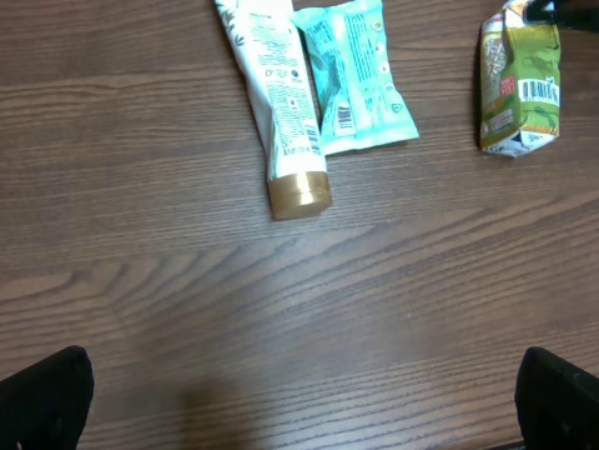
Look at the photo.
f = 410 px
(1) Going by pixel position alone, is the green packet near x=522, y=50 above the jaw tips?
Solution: Yes.
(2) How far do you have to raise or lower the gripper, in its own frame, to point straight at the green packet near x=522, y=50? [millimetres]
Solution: It's 56 millimetres up.
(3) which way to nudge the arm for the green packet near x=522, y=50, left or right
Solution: Should be right.
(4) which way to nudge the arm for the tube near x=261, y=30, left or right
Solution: Should be left.
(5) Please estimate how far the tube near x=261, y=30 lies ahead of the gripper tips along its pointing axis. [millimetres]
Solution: Still 295 millimetres.
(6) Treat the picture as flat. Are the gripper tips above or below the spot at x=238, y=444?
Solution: The gripper tips appear above the spot at x=238, y=444 in the picture.
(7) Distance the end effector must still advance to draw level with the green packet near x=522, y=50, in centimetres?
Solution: 29.9 centimetres forward.
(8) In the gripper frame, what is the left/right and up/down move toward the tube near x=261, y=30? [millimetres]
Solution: It's 29 millimetres left and 70 millimetres up in the gripper's frame.
